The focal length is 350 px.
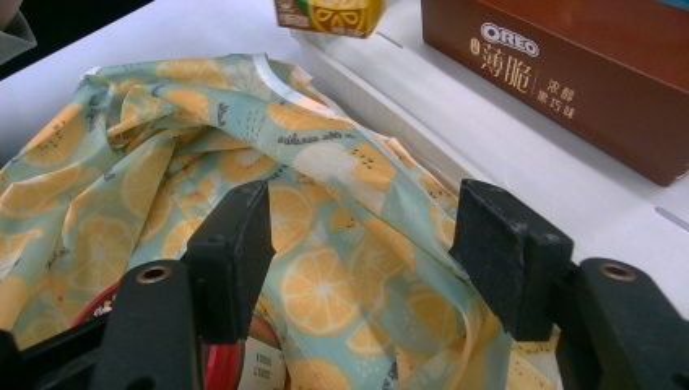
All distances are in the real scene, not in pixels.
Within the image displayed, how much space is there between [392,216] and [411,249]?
1.4cm

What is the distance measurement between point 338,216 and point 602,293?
15.5cm

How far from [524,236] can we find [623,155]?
0.546 ft

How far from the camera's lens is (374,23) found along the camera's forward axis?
0.219 meters

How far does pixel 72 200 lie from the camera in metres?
0.203

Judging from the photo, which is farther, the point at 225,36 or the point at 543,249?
the point at 225,36

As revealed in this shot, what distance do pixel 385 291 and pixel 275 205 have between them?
0.354 feet

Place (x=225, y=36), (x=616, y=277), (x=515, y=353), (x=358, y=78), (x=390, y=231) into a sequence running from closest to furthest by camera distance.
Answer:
1. (x=616, y=277)
2. (x=390, y=231)
3. (x=515, y=353)
4. (x=358, y=78)
5. (x=225, y=36)

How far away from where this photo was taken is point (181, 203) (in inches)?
9.62

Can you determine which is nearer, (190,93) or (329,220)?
(190,93)

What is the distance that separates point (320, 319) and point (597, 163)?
0.175 m

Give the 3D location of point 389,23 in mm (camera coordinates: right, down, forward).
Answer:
(39, -149, 306)

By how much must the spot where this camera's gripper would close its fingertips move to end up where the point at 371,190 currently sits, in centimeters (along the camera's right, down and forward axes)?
(0.1, -0.8, 1.2)

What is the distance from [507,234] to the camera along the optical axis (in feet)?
0.236

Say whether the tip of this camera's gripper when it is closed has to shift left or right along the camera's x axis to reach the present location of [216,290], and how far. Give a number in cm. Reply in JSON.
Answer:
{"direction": "left", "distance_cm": 3.4}

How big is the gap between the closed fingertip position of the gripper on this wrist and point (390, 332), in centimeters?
6.6

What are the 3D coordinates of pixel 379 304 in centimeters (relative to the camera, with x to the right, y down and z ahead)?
(1.5, 4.8, 15.3)

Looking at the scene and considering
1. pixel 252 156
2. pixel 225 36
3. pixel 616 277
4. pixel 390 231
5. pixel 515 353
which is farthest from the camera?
pixel 225 36

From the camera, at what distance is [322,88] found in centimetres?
28.1

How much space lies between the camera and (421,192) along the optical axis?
0.396 ft

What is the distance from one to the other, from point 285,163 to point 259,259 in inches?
2.79

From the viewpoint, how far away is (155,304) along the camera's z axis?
0.059 m

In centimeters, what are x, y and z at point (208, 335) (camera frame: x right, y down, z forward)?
(-2.8, 2.9, 7.3)

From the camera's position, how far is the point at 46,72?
40.1 centimetres

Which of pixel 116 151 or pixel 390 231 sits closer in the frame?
pixel 390 231

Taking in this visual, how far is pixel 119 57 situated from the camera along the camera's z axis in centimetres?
38.1

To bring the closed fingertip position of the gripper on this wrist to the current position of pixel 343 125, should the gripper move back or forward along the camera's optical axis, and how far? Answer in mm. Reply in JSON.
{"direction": "forward", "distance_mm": 39}
